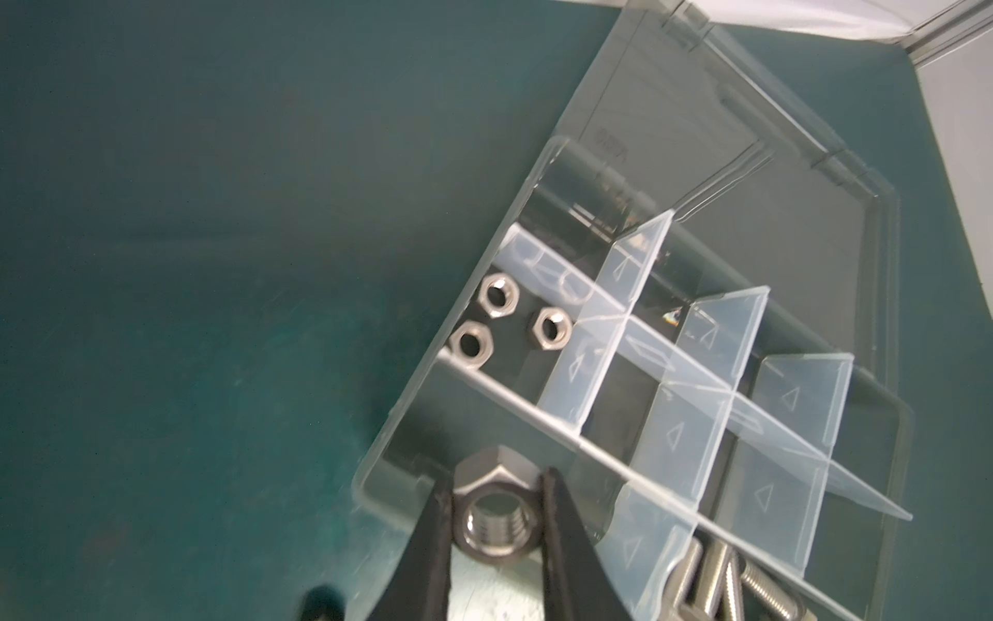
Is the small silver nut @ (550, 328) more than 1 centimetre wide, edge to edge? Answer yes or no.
Yes.
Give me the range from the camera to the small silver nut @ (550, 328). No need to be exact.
Approx. 8 inches.
